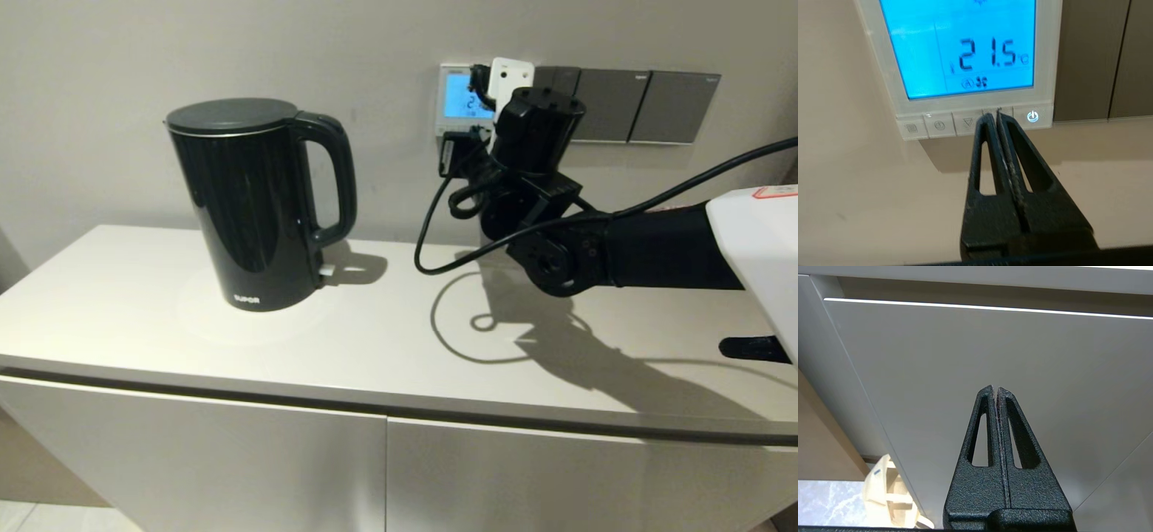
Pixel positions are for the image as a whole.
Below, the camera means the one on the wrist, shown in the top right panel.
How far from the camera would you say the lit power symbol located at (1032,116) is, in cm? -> 13.2 centimetres, roughly.
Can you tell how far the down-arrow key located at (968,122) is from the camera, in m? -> Estimated at 0.134 metres.
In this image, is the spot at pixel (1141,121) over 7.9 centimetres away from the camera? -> Yep
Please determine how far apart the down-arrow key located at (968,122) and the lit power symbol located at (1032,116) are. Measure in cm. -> Estimated: 3.5 centimetres.
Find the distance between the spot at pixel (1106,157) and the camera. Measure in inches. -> 6.8 inches, roughly.
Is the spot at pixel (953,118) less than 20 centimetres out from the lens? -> Yep
